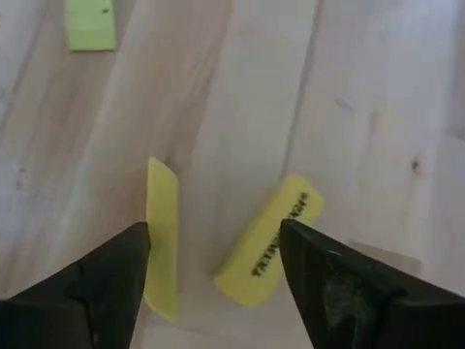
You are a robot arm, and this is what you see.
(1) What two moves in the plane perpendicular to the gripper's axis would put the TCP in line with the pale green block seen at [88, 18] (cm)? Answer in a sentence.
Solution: The sideways and vertical offset from the gripper's axis to the pale green block seen at [88, 18] is 5.2 centimeters to the left and 7.3 centimeters up.
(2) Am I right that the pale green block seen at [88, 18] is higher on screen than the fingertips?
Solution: Yes.
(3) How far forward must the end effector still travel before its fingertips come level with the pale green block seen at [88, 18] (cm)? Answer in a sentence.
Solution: To be level with the pale green block seen at [88, 18], the gripper must still advance 4.8 centimeters.
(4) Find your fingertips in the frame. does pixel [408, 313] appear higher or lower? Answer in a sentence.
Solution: Pixel [408, 313] is lower in the frame.
